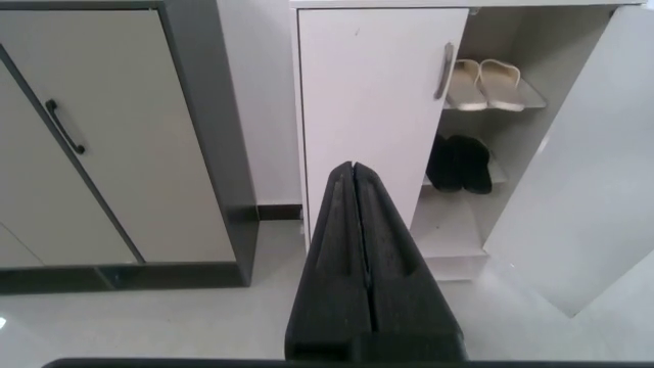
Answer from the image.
Prompt: What's the camera depth reading for pixel (496, 242)?
Response: Estimated at 909 millimeters.

Prompt: What's the camera depth reading for pixel (202, 149)?
Response: Estimated at 631 millimeters.

Prompt: What's the camera depth reading for pixel (505, 126)?
Response: Estimated at 852 millimeters.

Prompt: What's the camera depth reading for pixel (204, 215)?
Response: Estimated at 766 millimeters.

Prompt: What's the camera depth reading for pixel (529, 289)?
Response: Estimated at 1038 millimeters.

Prompt: What's the camera depth reading for pixel (258, 107)?
Response: Estimated at 907 millimeters.

